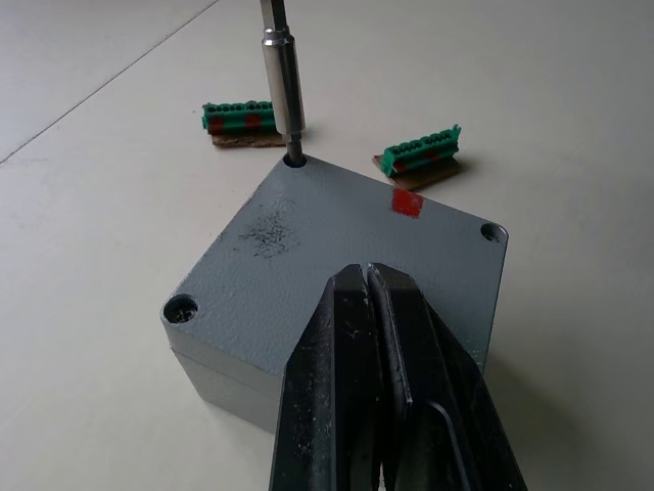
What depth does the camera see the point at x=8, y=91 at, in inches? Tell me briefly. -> From where the picture was taken, the point at x=8, y=91 is about 8.9 in away.
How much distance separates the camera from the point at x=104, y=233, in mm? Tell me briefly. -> The point at x=104, y=233 lies at roughly 176 mm from the camera.
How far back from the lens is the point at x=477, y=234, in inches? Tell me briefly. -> Along the camera's viewing axis, the point at x=477, y=234 is 4.9 in out.
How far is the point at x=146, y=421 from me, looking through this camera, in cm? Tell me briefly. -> In this image, the depth of the point at x=146, y=421 is roughly 13.2 cm.
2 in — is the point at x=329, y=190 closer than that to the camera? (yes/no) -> no
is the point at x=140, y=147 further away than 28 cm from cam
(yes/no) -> no
